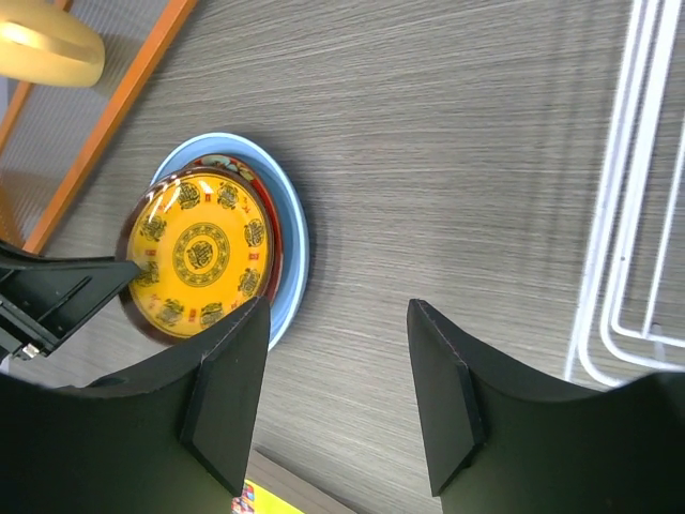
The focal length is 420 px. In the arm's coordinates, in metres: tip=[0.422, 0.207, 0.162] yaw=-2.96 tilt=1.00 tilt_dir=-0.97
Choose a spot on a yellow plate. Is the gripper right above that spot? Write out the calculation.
Yellow plate: pixel (198, 235)
Where the gripper would land: (457, 285)
Error right in the picture ~ -0.213 m
Error up in the picture ~ 0.036 m
Picture right, in the arm's axes = (cos(yaw), sin(yaw)) = (cos(-2.96), sin(-2.96)) = (-0.984, -0.181)
Picture up, in the arm's axes = (-sin(yaw), cos(yaw)) = (0.181, -0.984)
Move = error right * picture right + error up * picture up = -0.213 * (-0.984, -0.181) + 0.036 * (0.181, -0.984) = (0.216, 0.003) m
Target = tip + move = (0.422, 0.207) + (0.216, 0.003) = (0.638, 0.210) m
Length of the move = sqrt(0.216**2 + 0.003**2) = 0.216 m
Lined up (within 0.02 m)? 0.216 >= 0.02, so no
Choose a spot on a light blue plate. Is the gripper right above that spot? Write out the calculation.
Light blue plate: pixel (217, 141)
Where the gripper would land: (457, 285)
Error right in the picture ~ -0.186 m
Error up in the picture ~ 0.110 m
Picture right, in the arm's axes = (cos(yaw), sin(yaw)) = (cos(-2.96), sin(-2.96)) = (-0.984, -0.181)
Picture up, in the arm's axes = (-sin(yaw), cos(yaw)) = (0.181, -0.984)
Move = error right * picture right + error up * picture up = -0.186 * (-0.984, -0.181) + 0.110 * (0.181, -0.984) = (0.203, -0.075) m
Target = tip + move = (0.422, 0.207) + (0.203, -0.075) = (0.625, 0.132) m
Length of the move = sqrt(0.203**2 + (-0.075)**2) = 0.216 m
Lined up (within 0.02 m)? 0.216 >= 0.02, so no
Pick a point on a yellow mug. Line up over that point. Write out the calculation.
Yellow mug: pixel (48, 48)
Where the gripper would land: (457, 285)
Error right in the picture ~ -0.322 m
Error up in the picture ~ 0.194 m
Picture right, in the arm's axes = (cos(yaw), sin(yaw)) = (cos(-2.96), sin(-2.96)) = (-0.984, -0.181)
Picture up, in the arm's axes = (-sin(yaw), cos(yaw)) = (0.181, -0.984)
Move = error right * picture right + error up * picture up = -0.322 * (-0.984, -0.181) + 0.194 * (0.181, -0.984) = (0.352, -0.133) m
Target = tip + move = (0.422, 0.207) + (0.352, -0.133) = (0.774, 0.074) m
Length of the move = sqrt(0.352**2 + (-0.133)**2) = 0.376 m
Lined up already (within 0.02 m)? 0.376 >= 0.02, so no
